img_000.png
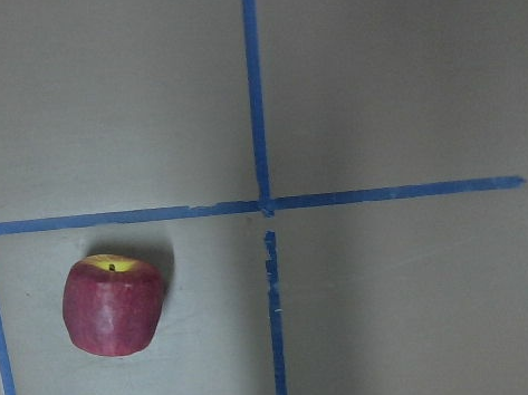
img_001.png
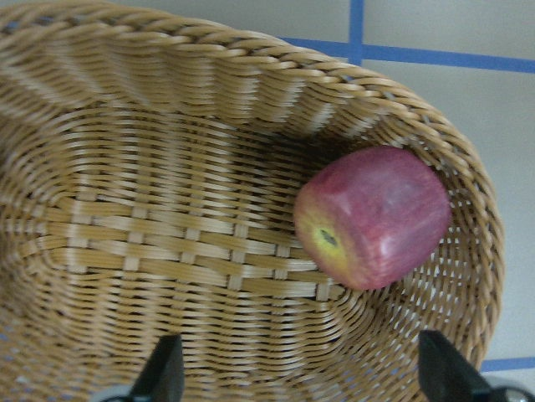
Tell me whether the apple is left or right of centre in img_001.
right
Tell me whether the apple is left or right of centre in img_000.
left
